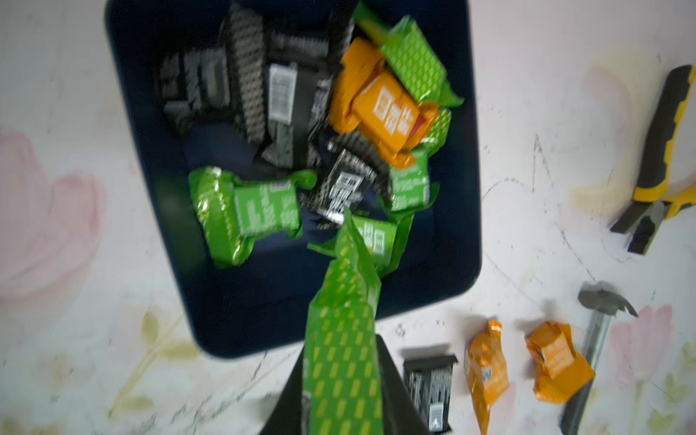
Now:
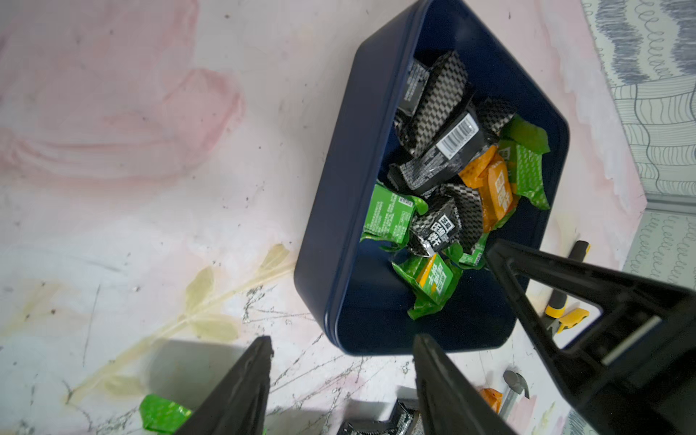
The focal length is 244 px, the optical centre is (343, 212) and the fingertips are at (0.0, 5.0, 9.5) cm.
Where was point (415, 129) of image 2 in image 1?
[244, 114]
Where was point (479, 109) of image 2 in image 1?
[326, 32]
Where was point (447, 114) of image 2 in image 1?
[259, 78]
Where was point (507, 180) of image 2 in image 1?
[401, 93]
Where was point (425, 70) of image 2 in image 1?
[215, 49]
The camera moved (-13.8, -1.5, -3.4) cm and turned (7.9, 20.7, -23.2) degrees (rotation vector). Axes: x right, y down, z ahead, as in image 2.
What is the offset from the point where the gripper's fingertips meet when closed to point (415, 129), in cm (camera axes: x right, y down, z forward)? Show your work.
Same point in image 1: (244, 114)
Lens distortion: small
With the camera's turn undone = (244, 114) rotated by (-7.9, -20.7, 23.2) degrees = (184, 81)
Parallax in x = 184 - 415 = -231 px
Pixels from centre = 184 - 343 = -159 px
Depth = (focal length × move right - pixels from centre × move ahead) / parallax = (244 × (-13.8) - (-159) × (-3.4)) / (-231) = (-3367.2 - 540.6) / (-231) = -3907.8 / (-231) = 16.9 cm
Right of the camera ≈ 5.0 cm
Down from the camera ≈ -5.3 cm
From the fingertips = (right, down, depth) - fingertips = (5.0, -5.3, 16.9) - (0.0, 5.0, 9.5) = (5.0, -10.3, 7.4) cm
If I closed now, would that point be between the fingertips? no
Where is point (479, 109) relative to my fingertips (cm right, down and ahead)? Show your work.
Same point in image 1: (326, 32)
Lens distortion: small
With the camera's turn undone = (326, 32) rotated by (-7.9, -20.7, 23.2) degrees = (305, 64)
Parallax in x = 305 - 479 = -174 px
Pixels from centre = 305 - 343 = -38 px
Depth = (focal length × move right - pixels from centre × move ahead) / parallax = (244 × (-13.8) - (-38) × (-3.4)) / (-174) = (-3367.2 - 129.2) / (-174) = -3496.4 / (-174) = 20.1 cm
Right of the camera ≈ 11.2 cm
Down from the camera ≈ -7.9 cm
From the fingertips = (right, down, depth) - fingertips = (11.2, -7.9, 20.1) - (0.0, 5.0, 9.5) = (11.2, -12.9, 10.6) cm
If I closed now, would that point be between the fingertips? no
